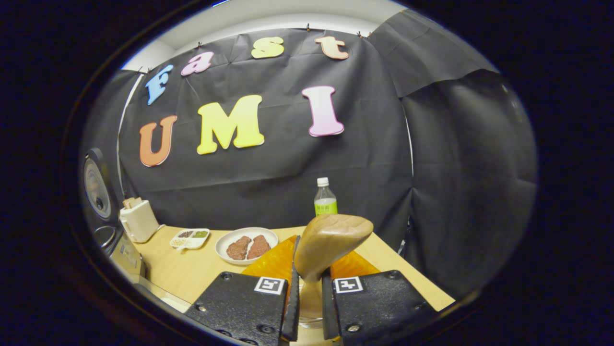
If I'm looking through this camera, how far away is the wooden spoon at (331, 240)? 6.9 cm
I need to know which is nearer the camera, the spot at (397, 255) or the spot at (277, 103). the spot at (397, 255)
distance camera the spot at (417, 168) 65.6 cm
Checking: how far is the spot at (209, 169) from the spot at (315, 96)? 64.5 cm
